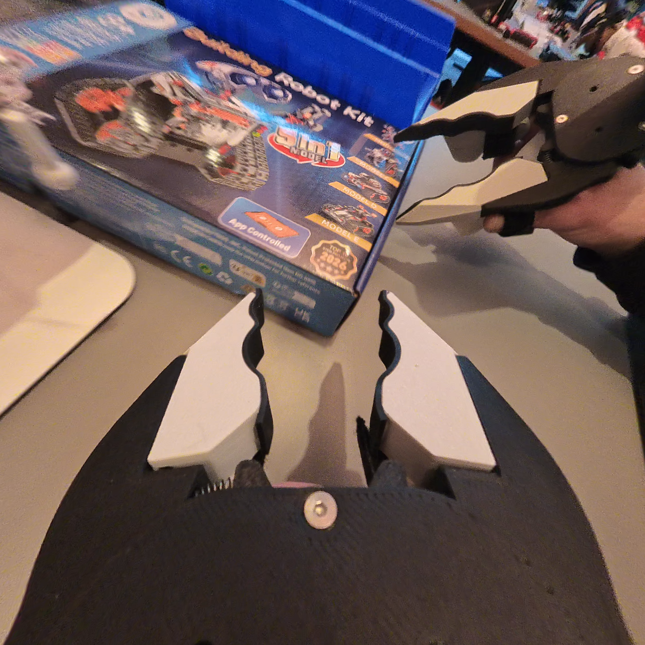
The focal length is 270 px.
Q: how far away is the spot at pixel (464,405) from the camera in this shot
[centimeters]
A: Maybe 7.3cm.
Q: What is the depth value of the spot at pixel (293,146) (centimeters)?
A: It's about 21.3cm away.
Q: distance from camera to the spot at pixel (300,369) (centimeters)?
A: I'd say 19.7cm.
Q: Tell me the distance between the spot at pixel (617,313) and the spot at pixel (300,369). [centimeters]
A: They're about 38.8cm apart.
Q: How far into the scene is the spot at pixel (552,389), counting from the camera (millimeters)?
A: It's about 244mm away.
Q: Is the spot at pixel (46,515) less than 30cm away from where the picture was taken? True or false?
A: true
